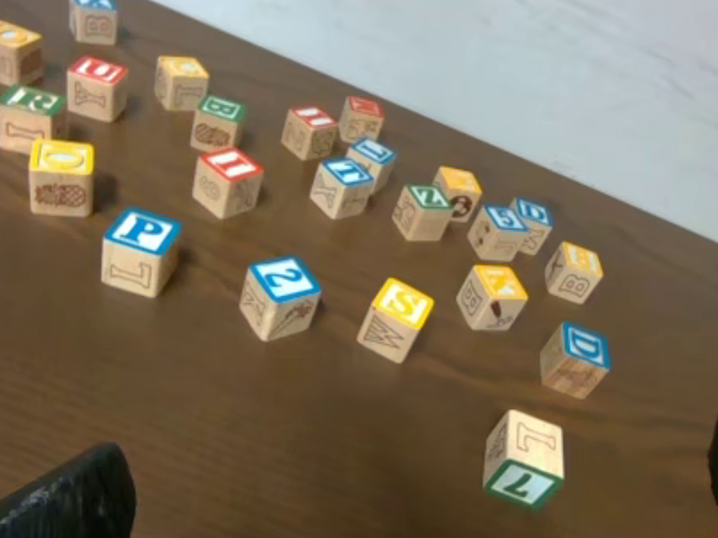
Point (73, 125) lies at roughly 408 mm from the camera.
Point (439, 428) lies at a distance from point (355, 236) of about 157 mm.
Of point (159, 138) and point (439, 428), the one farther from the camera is point (159, 138).
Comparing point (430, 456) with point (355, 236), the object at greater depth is point (355, 236).
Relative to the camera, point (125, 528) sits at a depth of 96 mm.
